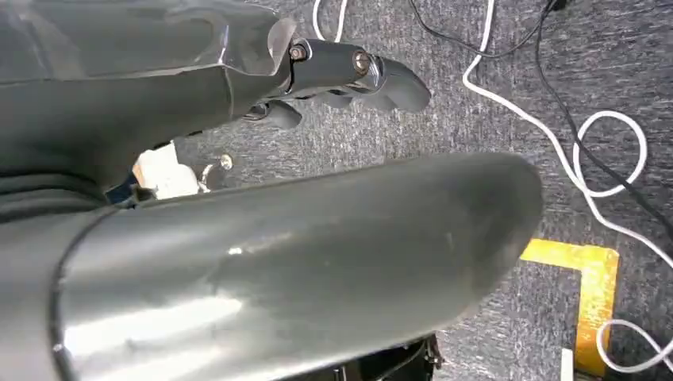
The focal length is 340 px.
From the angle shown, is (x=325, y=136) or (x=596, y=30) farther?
(x=325, y=136)

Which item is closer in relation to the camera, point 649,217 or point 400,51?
point 649,217

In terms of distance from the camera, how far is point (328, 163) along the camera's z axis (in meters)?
0.799

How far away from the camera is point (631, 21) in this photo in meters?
0.438

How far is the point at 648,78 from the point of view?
1.457ft

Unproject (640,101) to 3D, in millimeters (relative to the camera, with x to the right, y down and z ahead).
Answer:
(404, -124, 456)

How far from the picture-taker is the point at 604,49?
0.460m

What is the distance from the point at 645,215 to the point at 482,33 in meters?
0.363

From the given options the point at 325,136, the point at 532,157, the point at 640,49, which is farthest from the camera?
the point at 325,136

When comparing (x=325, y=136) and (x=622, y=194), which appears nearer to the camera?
(x=622, y=194)

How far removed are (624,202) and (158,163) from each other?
1199 mm

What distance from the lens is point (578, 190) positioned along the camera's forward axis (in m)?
0.525

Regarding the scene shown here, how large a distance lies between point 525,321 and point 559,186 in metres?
0.265

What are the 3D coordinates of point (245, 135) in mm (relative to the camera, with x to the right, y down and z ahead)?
(-266, -157, 938)

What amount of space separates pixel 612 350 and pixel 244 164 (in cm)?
90.8

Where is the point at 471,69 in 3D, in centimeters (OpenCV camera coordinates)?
(21.3, -20.1, 55.4)

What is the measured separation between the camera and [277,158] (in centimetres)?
88.9

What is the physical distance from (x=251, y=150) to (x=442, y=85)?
54.8 centimetres

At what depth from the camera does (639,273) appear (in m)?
0.511

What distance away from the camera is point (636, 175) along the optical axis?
47.9cm

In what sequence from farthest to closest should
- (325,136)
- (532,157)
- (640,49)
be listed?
(325,136), (532,157), (640,49)

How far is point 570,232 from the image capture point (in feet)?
1.795
